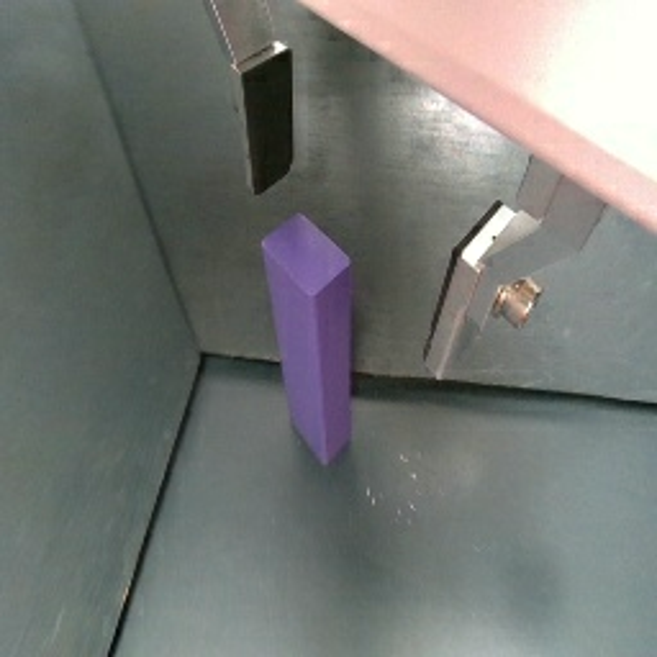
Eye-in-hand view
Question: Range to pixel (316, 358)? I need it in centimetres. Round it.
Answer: Roughly 17 cm from the viewpoint.

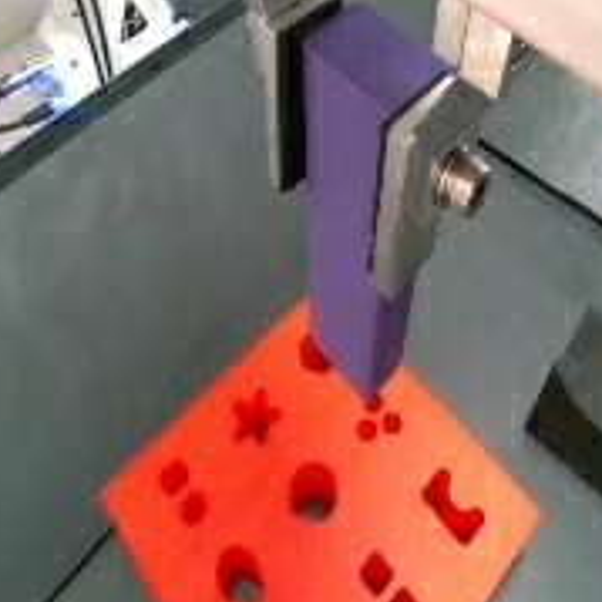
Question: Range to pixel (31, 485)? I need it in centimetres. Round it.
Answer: Roughly 39 cm from the viewpoint.

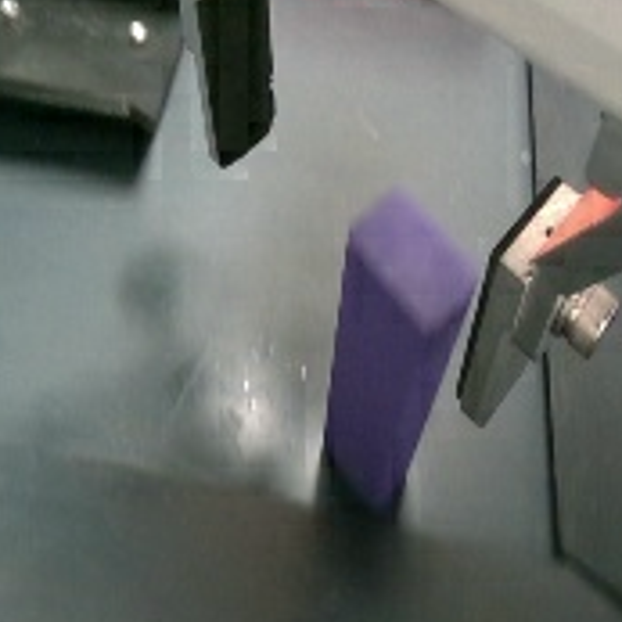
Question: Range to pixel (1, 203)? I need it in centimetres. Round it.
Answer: Roughly 28 cm from the viewpoint.

